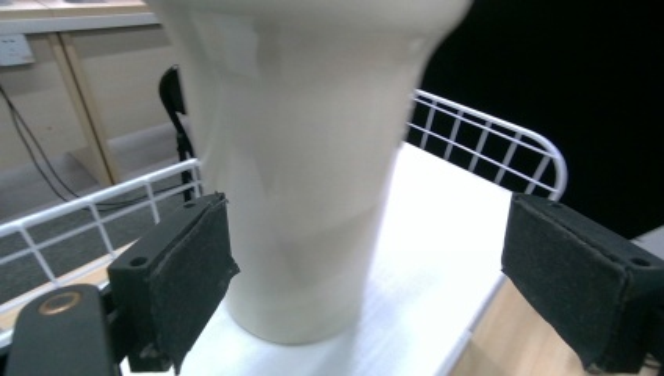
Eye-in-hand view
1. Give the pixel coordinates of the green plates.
No green plates in this image.
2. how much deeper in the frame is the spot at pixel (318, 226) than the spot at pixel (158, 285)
3.1 inches.
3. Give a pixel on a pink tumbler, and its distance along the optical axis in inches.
Can't see any pink tumbler.
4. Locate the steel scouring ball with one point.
Steel scouring ball not found.
